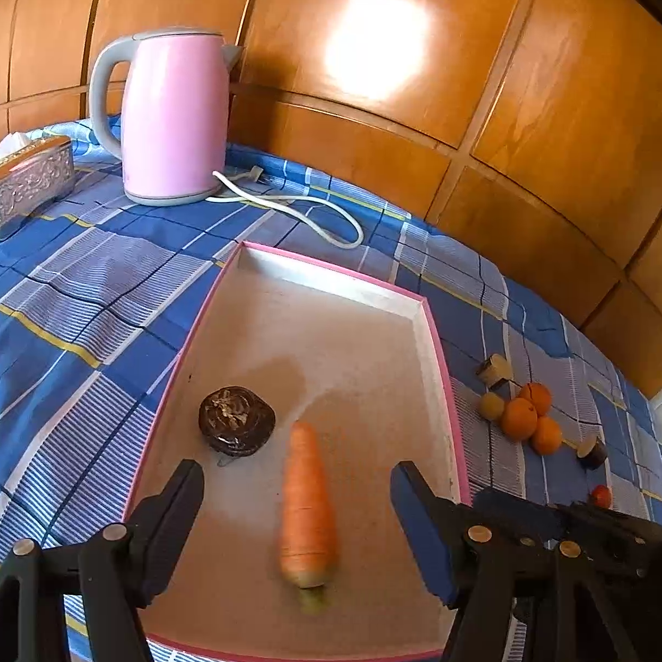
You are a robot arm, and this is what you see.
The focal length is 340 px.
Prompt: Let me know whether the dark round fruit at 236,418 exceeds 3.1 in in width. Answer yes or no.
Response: No

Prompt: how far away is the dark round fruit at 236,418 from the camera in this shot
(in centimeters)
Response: 18.3

